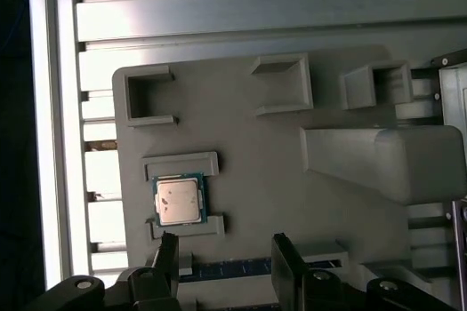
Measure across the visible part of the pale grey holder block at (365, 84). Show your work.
Actual span ~ 4.8 cm
Edges: (341, 87), (411, 80)
Span in the image = sqrt((411 - 341)**2 + (87 - 80)**2) = 70 px
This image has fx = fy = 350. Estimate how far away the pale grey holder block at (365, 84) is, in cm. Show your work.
Distance = focal length * actual span / span in the image = 350 * 4.8 / 70 = 24.0 cm
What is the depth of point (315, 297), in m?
0.089
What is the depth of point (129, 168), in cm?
27.0
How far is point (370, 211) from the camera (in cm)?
27.1
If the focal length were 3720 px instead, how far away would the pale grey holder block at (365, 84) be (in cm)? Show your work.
Distance = focal length * actual span / span in the image = 3720 * 4.8 / 70 = 255.1 cm
